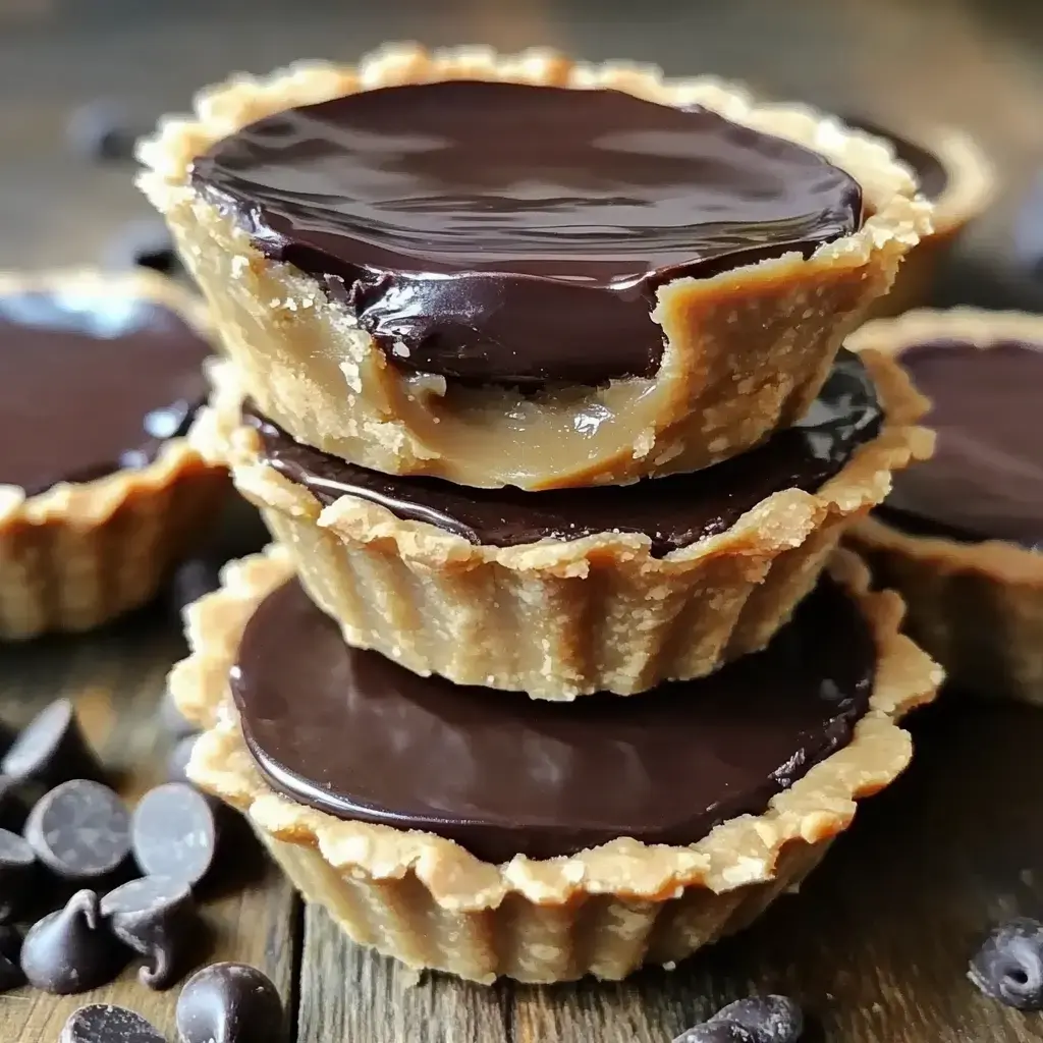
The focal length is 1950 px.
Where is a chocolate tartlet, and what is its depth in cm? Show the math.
Location: (528, 262)
Edges: (177, 236), (884, 280)
Size in the image = sqrt((884 - 177)^2 + (280 - 236)^2) = 708 px
Physical size: about 6.4 cm
Depth = focal length * physical size / size in the image = 1950 * 6.4 / 708 = 17.6 cm
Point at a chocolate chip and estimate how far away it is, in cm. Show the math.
Location: (153, 924)
Edges: (140, 879), (171, 984)
Size in the image = sqrt((171 - 140)^2 + (984 - 879)^2) = 109 px
Physical size: about 1.1 cm
Depth = focal length * physical size / size in the image = 1950 * 1.1 / 109 = 19.7 cm
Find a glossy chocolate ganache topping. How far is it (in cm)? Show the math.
Location: (520, 217)
Edges: (198, 185), (860, 222)
Size in the image = sqrt((860 - 198)^2 + (222 - 185)^2) = 663 px
Physical size: about 6.1 cm
Depth = focal length * physical size / size in the image = 1950 * 6.1 / 663 = 17.9 cm
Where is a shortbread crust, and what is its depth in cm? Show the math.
Location: (556, 891)
Edges: (197, 781), (842, 828)
Size in the image = sqrt((842 - 197)^2 + (828 - 781)^2) = 647 px
Physical size: about 6.1 cm
Depth = focal length * physical size / size in the image = 1950 * 6.1 / 647 = 18.4 cm
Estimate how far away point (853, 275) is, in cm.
17.1
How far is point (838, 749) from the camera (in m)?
0.19
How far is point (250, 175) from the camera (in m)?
0.18
